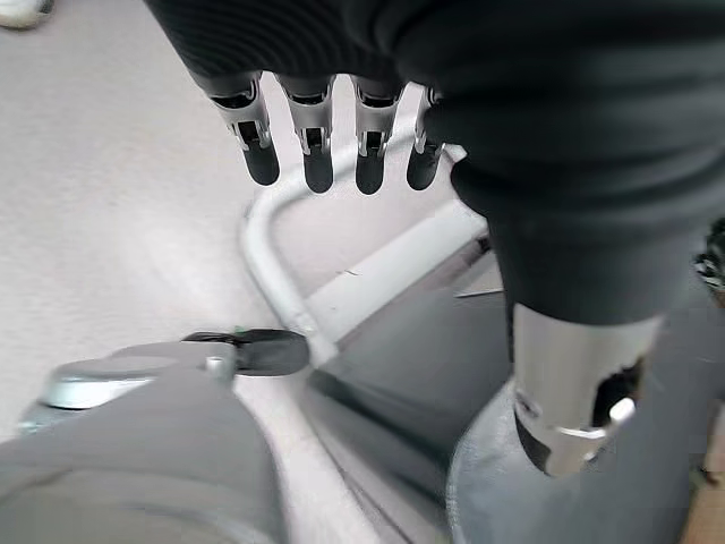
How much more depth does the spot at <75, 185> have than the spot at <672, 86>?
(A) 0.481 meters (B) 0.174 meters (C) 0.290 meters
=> (A) 0.481 meters
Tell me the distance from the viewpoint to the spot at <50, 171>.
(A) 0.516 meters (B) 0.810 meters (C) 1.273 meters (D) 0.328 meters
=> (A) 0.516 meters
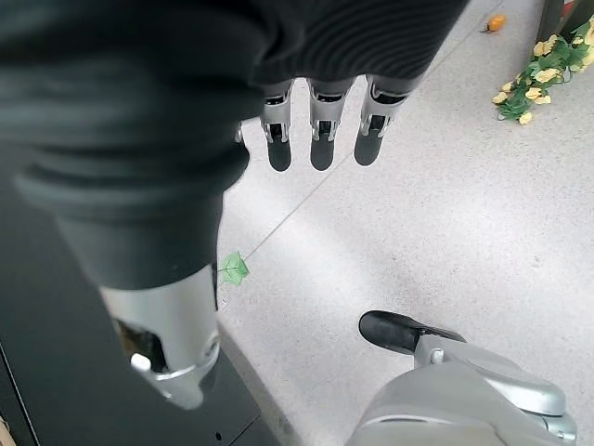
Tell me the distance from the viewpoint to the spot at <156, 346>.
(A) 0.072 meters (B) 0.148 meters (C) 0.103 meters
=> (A) 0.072 meters
